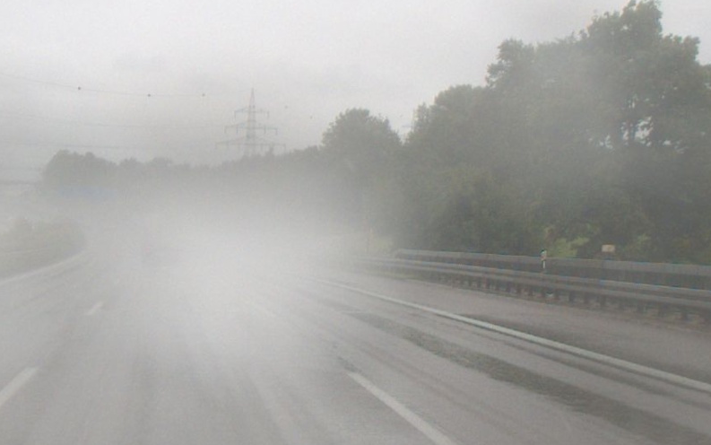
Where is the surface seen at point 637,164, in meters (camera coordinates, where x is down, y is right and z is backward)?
(-1.99, 10.13, -53.86)

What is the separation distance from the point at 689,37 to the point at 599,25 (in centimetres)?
367

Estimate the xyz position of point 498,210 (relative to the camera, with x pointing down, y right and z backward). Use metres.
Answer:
(-0.48, 6.09, -63.27)

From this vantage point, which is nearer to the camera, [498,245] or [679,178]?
[679,178]

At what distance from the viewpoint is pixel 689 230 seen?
177ft

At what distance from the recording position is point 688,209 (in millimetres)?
55463

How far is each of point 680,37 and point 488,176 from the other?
12.6m

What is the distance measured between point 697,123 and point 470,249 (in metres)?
13.7

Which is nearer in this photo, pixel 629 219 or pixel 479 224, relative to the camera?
pixel 629 219

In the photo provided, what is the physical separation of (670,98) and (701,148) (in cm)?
205

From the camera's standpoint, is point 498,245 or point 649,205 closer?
point 649,205

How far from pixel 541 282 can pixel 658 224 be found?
17.6 m

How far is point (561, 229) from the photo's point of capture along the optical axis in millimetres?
52685

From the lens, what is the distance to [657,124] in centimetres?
5236

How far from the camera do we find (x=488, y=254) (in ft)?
206

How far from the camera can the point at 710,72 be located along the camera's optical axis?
53.4m

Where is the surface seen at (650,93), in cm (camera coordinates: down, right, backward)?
(-435, 1035, -5258)

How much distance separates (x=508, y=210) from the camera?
205 ft

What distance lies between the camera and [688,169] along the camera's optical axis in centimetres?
5408

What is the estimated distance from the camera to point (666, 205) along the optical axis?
5500 centimetres

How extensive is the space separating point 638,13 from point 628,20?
41cm
